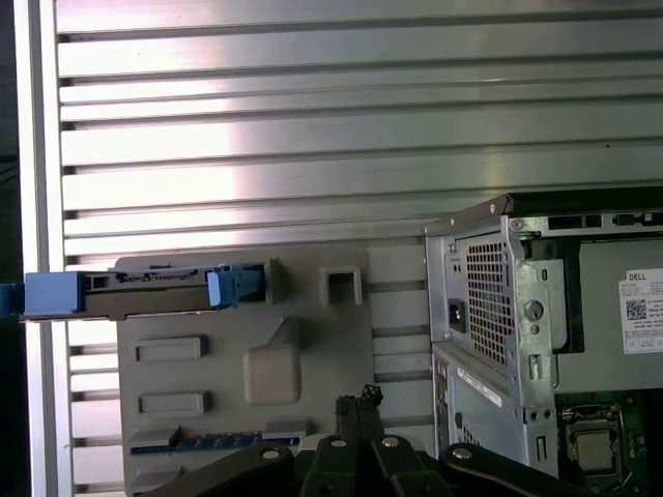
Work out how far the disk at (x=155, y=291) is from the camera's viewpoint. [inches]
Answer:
around 8.1 in
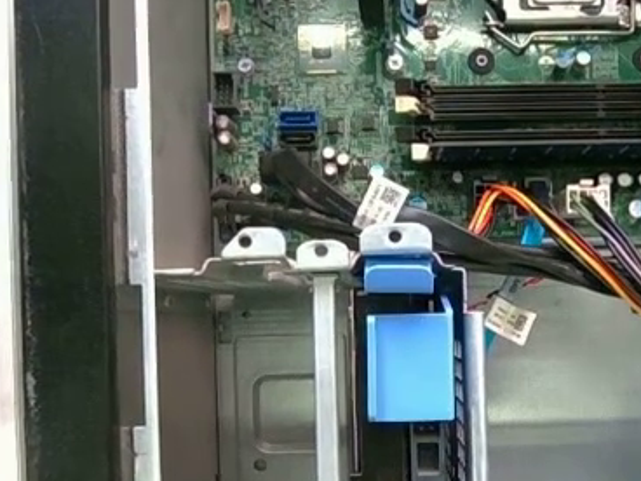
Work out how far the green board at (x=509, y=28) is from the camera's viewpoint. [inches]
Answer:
around 12.3 in
